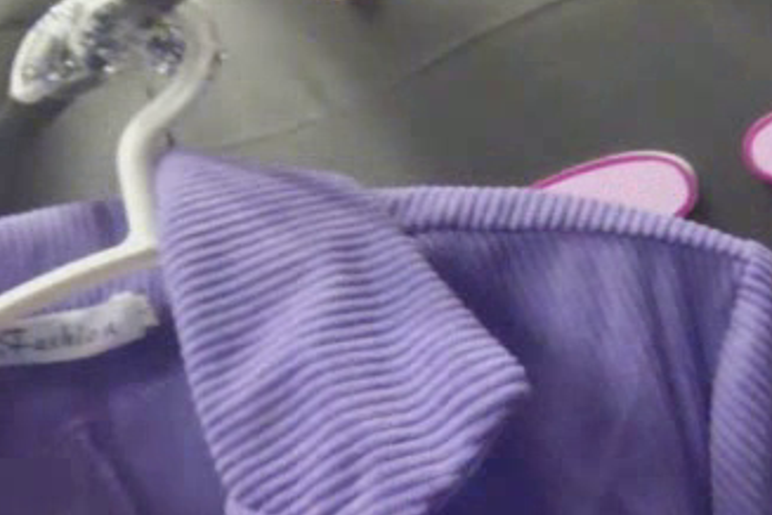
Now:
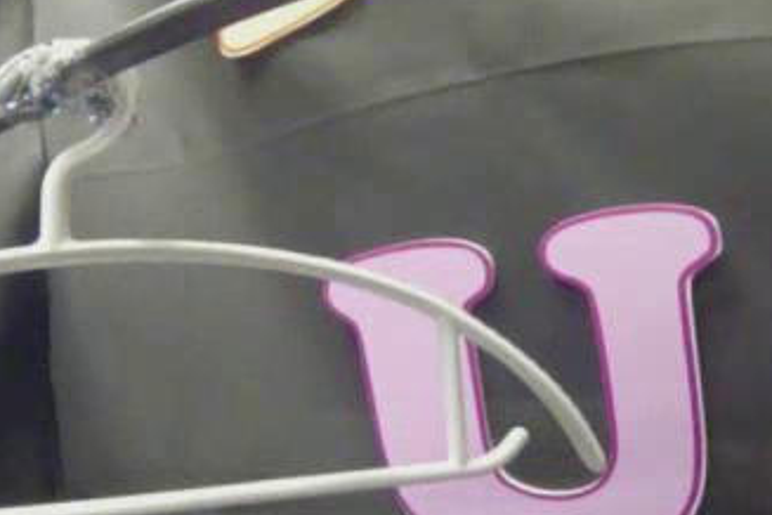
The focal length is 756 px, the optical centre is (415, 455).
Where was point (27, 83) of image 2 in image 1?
[66, 46]
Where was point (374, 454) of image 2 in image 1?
hidden
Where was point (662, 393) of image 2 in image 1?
out of view
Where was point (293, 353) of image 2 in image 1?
hidden
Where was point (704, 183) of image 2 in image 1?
out of view
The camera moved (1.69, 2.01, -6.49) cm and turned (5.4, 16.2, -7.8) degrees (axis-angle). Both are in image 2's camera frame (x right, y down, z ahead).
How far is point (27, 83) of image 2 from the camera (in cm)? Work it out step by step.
Same point in image 1: (66, 46)
Lens distortion: too large to triangulate
Depth by eye ≈ 21.0 cm
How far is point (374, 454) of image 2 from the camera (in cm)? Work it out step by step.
Same point in image 1: hidden, so can't triangulate
Depth by eye ≈ 58.6 cm
